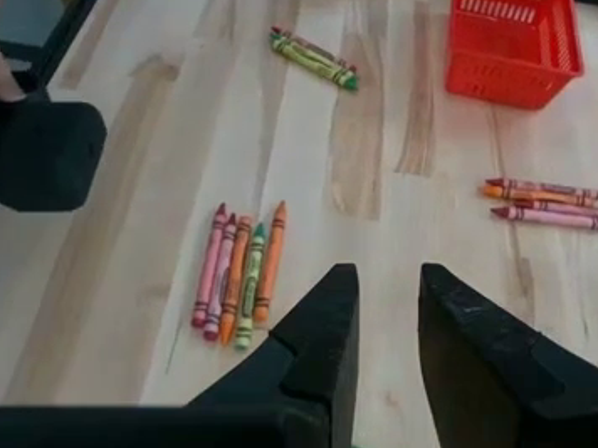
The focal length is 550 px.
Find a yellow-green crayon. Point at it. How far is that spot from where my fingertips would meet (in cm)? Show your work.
Where the fingertips would meet: pixel (399, 293), depth: about 10.9 cm
Yellow-green crayon: pixel (291, 49), depth: about 48.8 cm
Ahead = object depth - fingertip depth = 48.8 - 10.9 = 37.9 cm
Right of the fingertips: about -5.9 cm
Down from the fingertips: about -15.4 cm
Distance = sqrt(ahead^2 + right^2 + down^2) = sqrt(37.9^2 + (-5.9)^2 + (-15.4)^2) = 41.3 cm
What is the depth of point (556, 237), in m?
0.41
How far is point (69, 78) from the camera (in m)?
0.44
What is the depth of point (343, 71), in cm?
47.8
